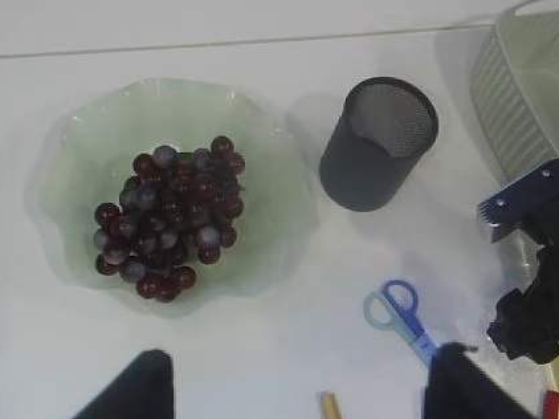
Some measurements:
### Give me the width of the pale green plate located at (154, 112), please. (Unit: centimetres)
roughly 22.4 cm

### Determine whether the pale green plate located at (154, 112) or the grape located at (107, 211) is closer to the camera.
the grape

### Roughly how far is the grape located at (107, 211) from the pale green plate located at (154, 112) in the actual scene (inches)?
roughly 5.4 in

